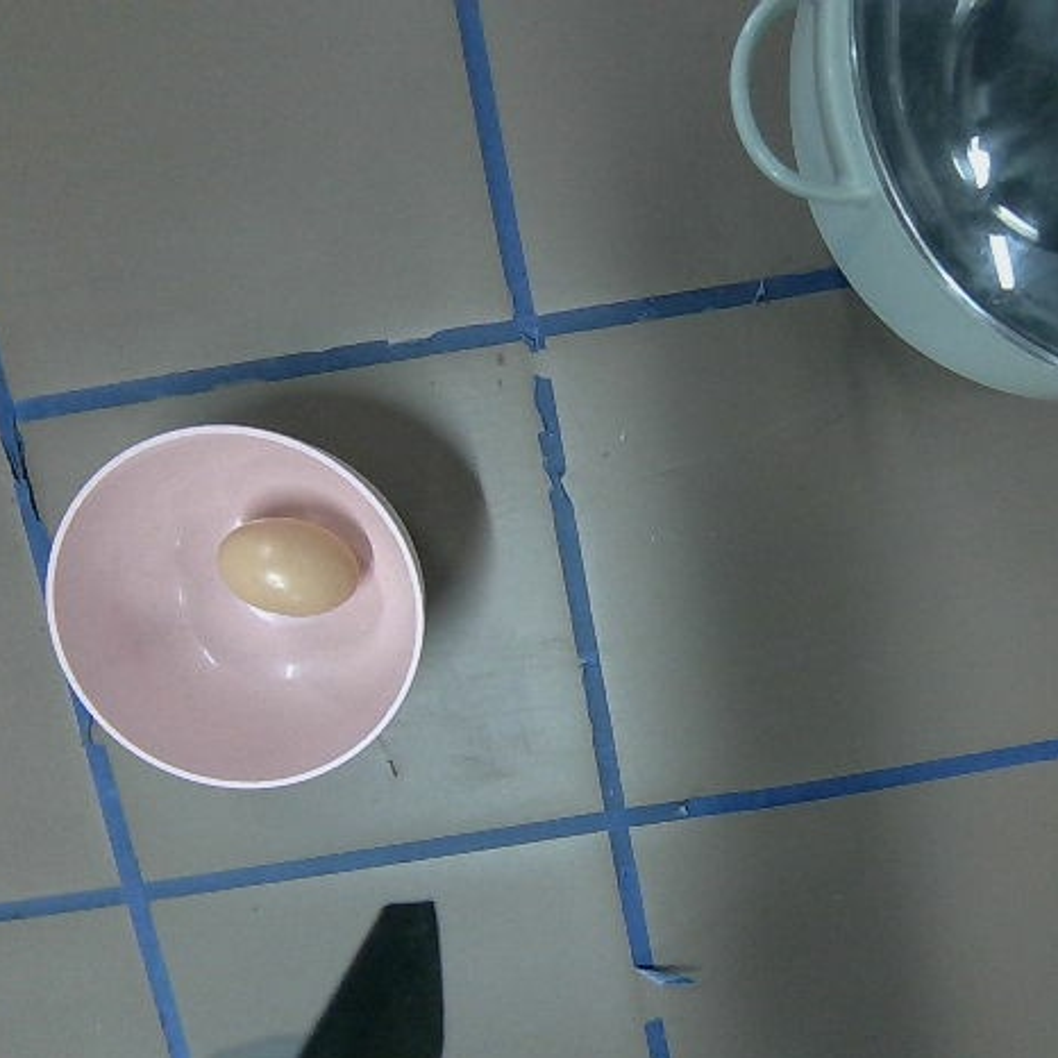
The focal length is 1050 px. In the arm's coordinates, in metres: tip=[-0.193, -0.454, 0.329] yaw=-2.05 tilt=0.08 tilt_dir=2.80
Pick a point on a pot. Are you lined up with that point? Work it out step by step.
Pot: pixel (938, 341)
Where the gripper would land: (690, 540)
Error right in the image ≈ 0.087 m
Error up in the image ≈ 0.088 m
Image right, in the arm's axes = (cos(yaw), sin(yaw)) = (cos(-2.05), sin(-2.05)) = (-0.461, -0.887)
Image up, in the arm's axes = (-sin(yaw), cos(yaw)) = (0.887, -0.461)
Move = error right * image right + error up * image up = 0.087 * (-0.461, -0.887) + 0.088 * (0.887, -0.461) = (0.038, -0.118) m
Goal = tip + move = (-0.193, -0.454) + (0.038, -0.118) = (-0.155, -0.572) m
Length of the move = sqrt(0.038^2 + (-0.118)^2) = 0.124 m
Lined up (within 0.02 m)? 0.124 >= 0.02, so no
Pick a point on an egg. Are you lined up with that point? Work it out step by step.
Egg: pixel (291, 566)
Where the gripper would land: (690, 540)
Error right in the image ≈ -0.173 m
Error up in the image ≈ -0.004 m
Image right, in the arm's axes = (cos(yaw), sin(yaw)) = (cos(-2.05), sin(-2.05)) = (-0.461, -0.887)
Image up, in the arm's axes = (-sin(yaw), cos(yaw)) = (0.887, -0.461)
Move = error right * image right + error up * image up = -0.173 * (-0.461, -0.887) + (-0.004) * (0.887, -0.461) = (0.076, 0.155) m
Goal = tip + move = (-0.193, -0.454) + (0.076, 0.155) = (-0.117, -0.299) m
Length of the move = sqrt(0.076^2 + 0.155^2) = 0.173 m
Lined up (within 0.02 m)? 0.173 >= 0.02, so no
